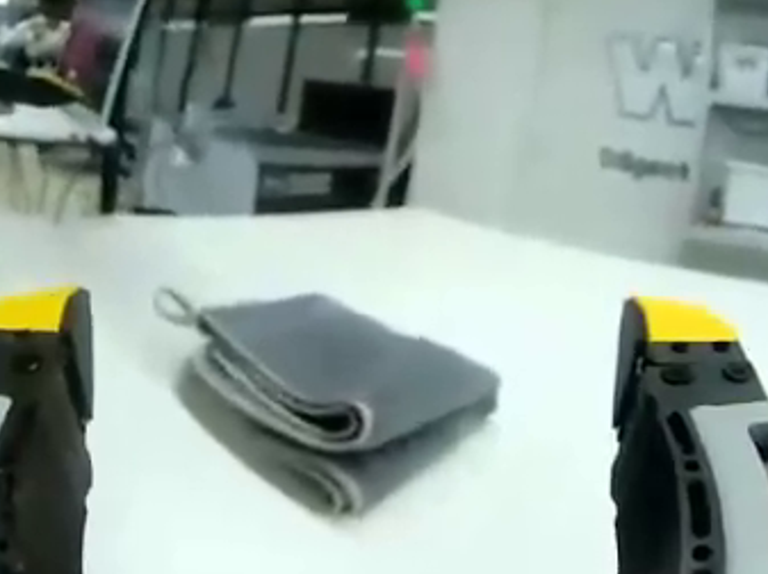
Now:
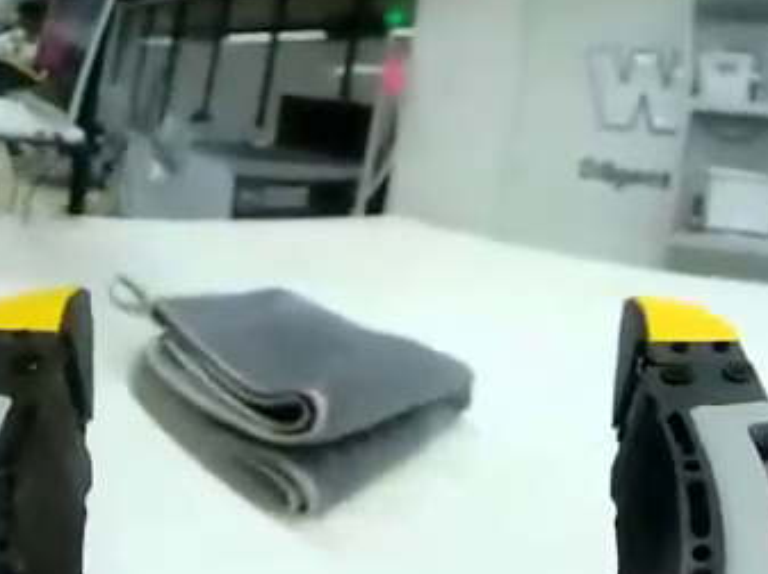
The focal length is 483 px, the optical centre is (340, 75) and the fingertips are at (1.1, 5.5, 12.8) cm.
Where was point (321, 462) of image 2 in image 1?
[365, 466]
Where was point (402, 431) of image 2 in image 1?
[436, 435]
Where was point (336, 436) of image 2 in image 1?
[379, 443]
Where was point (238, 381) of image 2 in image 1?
[285, 391]
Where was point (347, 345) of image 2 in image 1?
[382, 351]
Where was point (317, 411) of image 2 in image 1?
[364, 421]
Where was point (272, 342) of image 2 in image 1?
[312, 349]
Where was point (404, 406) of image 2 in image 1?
[440, 413]
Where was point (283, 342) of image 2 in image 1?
[323, 349]
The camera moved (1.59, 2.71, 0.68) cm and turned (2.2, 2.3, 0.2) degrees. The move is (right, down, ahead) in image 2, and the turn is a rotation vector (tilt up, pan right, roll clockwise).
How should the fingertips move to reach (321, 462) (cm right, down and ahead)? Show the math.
Same point in image 1: (365, 466)
Lens distortion: too large to triangulate
Estimated depth ≈ 19.5 cm
Right of the camera ≈ -1.0 cm
Down from the camera ≈ 20.5 cm
From the fingertips = (right, down, depth) - fingertips = (-1.0, 20.5, 19.5) - (1.1, 5.5, 12.8) = (-2.1, 15.0, 6.7) cm
Between the fingers? no
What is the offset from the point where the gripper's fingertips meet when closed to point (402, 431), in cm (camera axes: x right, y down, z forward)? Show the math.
Same point in image 1: (436, 435)
Lens distortion: too large to triangulate
Estimated depth ≈ 24.0 cm
Right of the camera ≈ 3.9 cm
Down from the camera ≈ 22.3 cm
From the fingertips = (right, down, depth) - fingertips = (3.9, 22.3, 24.0) - (1.1, 5.5, 12.8) = (2.8, 16.8, 11.2) cm
Between the fingers? no
